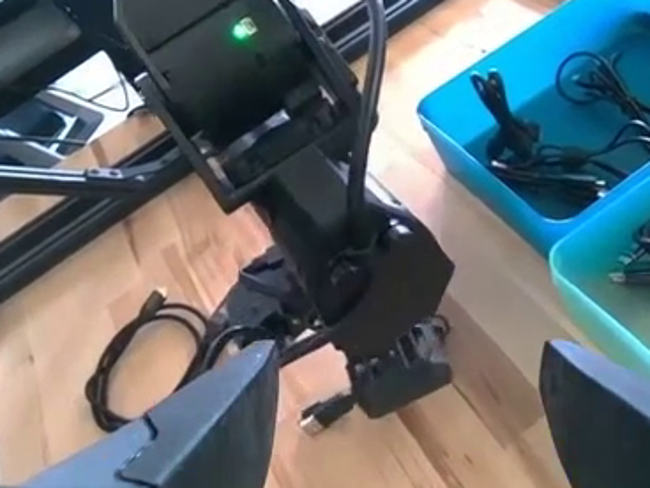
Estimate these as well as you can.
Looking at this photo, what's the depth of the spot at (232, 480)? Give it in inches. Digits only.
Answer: 3.1
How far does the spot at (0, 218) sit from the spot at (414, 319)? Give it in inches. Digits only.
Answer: 25.9
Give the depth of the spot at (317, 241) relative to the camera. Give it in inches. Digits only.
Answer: 10.0
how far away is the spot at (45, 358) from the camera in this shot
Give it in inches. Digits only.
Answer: 22.9
